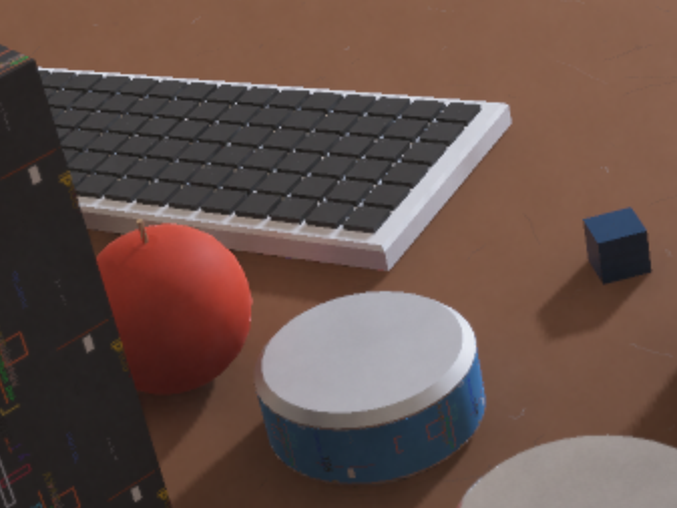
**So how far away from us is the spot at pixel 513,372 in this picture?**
About 70.5 centimeters from the camera.

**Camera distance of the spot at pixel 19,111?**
It's about 53.8 centimeters away.

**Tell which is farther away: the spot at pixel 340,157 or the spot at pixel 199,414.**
The farther one is the spot at pixel 340,157.

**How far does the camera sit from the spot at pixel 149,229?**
About 72.1 centimeters from the camera.

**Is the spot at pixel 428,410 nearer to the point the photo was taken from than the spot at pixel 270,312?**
yes

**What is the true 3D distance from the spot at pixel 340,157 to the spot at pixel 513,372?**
roughly 17.8 centimeters

